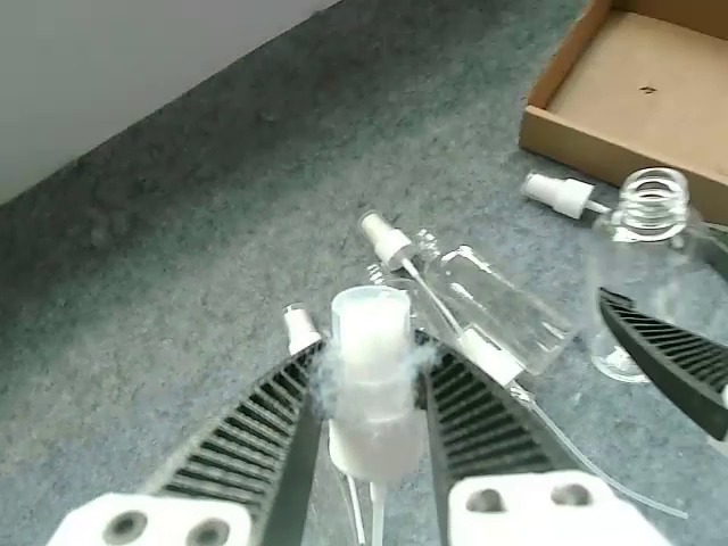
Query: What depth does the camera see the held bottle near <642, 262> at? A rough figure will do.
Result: ~20 cm
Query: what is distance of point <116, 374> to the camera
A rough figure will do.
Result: ~35 cm
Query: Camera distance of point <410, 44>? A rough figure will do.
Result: ~42 cm
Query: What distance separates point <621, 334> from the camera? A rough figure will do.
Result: ~20 cm
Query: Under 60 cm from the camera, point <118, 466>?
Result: yes
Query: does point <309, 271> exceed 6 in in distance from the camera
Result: yes
